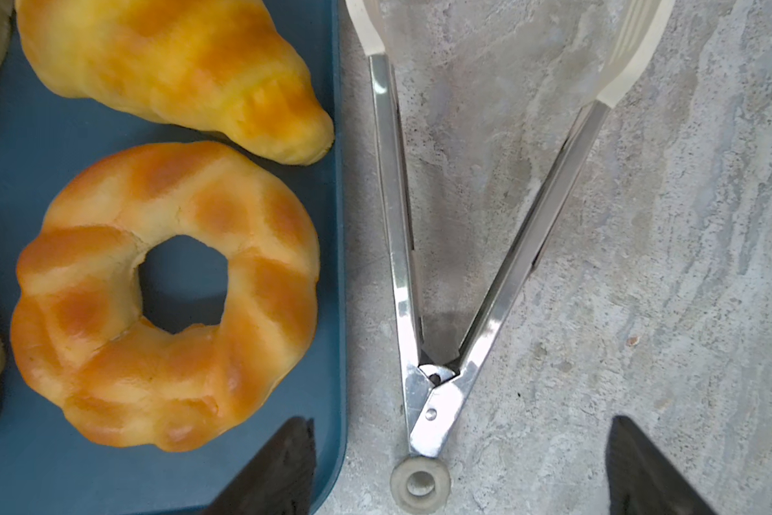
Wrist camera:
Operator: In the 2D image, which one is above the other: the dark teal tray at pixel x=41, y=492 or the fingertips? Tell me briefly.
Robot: The fingertips appear above the dark teal tray at pixel x=41, y=492 in the 2D image.
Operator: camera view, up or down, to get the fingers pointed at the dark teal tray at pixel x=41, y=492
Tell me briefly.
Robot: Should be down.
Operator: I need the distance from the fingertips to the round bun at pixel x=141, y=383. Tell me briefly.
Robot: 12.4 cm from the fingertips.
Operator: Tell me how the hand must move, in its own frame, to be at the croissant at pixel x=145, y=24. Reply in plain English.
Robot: Looks like 10.1 cm to the left, 6.9 cm up and 9.6 cm forward.
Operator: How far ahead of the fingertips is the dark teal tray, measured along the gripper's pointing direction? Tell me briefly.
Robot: Still 4.4 cm.
